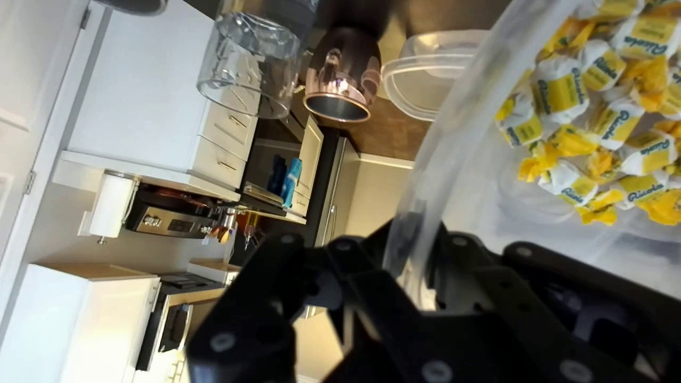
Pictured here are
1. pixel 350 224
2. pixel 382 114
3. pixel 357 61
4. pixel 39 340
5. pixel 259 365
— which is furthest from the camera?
pixel 350 224

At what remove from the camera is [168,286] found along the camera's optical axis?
81.55 inches

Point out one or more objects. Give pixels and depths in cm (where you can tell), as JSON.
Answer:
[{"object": "clear plastic container", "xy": [463, 117]}, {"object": "copper mug", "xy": [343, 74], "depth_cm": 44.3}]

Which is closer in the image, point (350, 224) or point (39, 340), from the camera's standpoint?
point (39, 340)

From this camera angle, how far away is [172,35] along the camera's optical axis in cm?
175.1

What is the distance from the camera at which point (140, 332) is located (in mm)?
1856

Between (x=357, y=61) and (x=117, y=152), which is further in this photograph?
(x=117, y=152)

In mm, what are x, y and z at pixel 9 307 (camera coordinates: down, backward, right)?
(453, -1534, -1307)

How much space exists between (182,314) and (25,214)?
0.855 metres

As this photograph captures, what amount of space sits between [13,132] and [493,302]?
1.859 m

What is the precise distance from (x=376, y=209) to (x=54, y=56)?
261.6 cm

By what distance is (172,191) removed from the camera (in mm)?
2199

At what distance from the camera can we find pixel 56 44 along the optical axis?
1582 millimetres

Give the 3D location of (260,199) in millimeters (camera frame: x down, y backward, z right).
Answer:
(41, -2202, -462)

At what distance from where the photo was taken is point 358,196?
3669 millimetres

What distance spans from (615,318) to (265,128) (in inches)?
86.30

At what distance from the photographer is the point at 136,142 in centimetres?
165.2

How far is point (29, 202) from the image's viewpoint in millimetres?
1559
